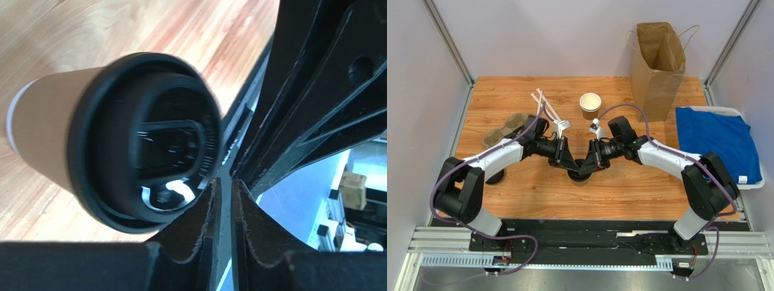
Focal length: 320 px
Q1. how far from the coffee at pixel <141, 141> are the gripper tips right now
1: 28 millimeters
2: 44 millimeters
A1. 2

